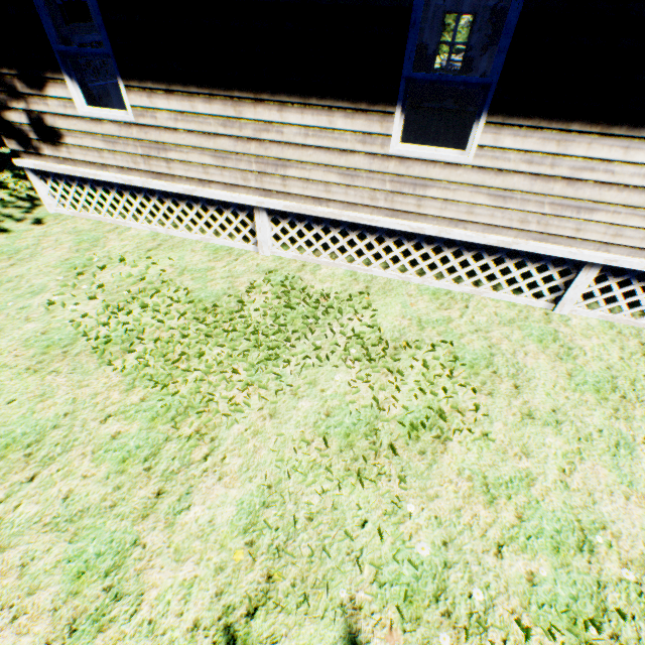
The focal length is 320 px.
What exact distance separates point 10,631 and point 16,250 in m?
5.97

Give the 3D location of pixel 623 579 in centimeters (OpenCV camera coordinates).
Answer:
(244, 209, 262)

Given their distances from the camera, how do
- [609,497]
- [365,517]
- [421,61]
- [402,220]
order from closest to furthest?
1. [365,517]
2. [609,497]
3. [402,220]
4. [421,61]

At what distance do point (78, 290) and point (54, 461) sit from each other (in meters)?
2.92

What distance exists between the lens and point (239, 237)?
236 inches

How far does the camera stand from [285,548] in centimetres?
262

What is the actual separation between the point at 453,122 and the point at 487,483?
10836mm

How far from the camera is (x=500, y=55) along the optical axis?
11.0ft

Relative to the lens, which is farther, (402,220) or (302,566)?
(402,220)

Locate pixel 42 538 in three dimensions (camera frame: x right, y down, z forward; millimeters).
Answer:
(-2327, 1799, 2684)

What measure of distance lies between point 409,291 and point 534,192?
2.09 m

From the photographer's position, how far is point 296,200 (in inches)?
200

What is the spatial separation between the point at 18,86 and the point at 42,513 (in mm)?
6464

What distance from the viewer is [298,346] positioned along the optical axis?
4359mm

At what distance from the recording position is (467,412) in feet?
12.1

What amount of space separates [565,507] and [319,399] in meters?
2.55

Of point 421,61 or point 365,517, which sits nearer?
point 365,517

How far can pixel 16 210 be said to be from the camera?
696 centimetres

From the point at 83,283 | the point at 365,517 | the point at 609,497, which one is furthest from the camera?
the point at 83,283

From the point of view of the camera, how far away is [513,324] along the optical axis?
4836mm

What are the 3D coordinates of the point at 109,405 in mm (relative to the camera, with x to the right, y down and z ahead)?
(-2384, 930, 3607)

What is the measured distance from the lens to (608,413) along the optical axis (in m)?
3.75

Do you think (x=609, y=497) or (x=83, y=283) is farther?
(x=83, y=283)
